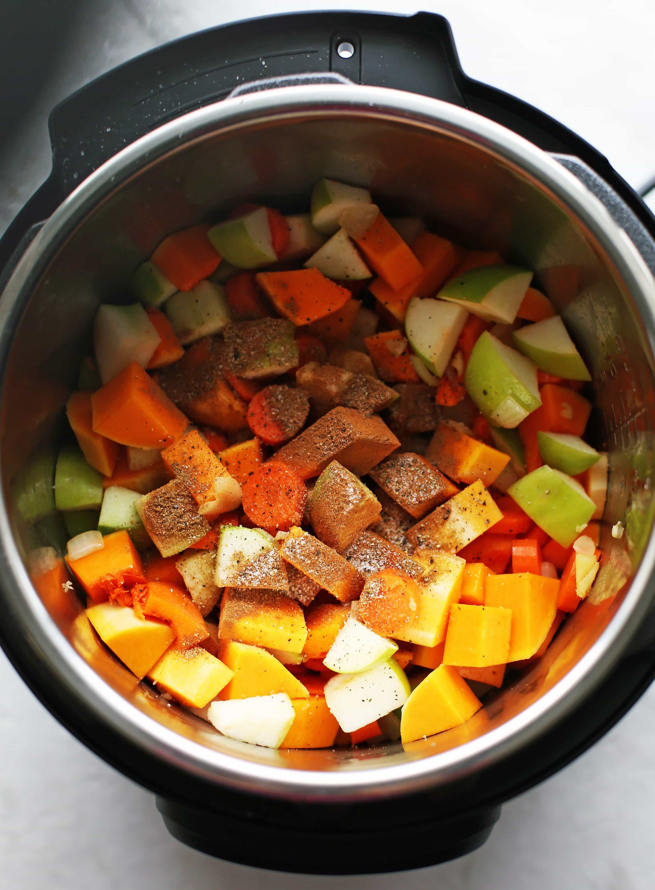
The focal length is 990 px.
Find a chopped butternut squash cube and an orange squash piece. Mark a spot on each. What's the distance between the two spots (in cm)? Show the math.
Chopped butternut squash cube: at (435, 602), depth: about 36.5 cm
Orange squash piece: at (303, 294), depth: about 38.7 cm
Gap in the image plane: about 12.8 cm
Depth gap = 38.7 - 36.5 = 2.2 cm
Total distance = sqrt(gap in the image plane^2 + depth gap^2) = sqrt(12.8^2 + 2.2^2) = 13.0 cm
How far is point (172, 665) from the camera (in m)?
0.357
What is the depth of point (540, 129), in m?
0.338
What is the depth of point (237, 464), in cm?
38.9
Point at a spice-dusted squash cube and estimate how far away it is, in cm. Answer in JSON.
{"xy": [339, 443], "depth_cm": 37.7}
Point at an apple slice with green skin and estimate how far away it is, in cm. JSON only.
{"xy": [501, 382], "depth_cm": 37.9}
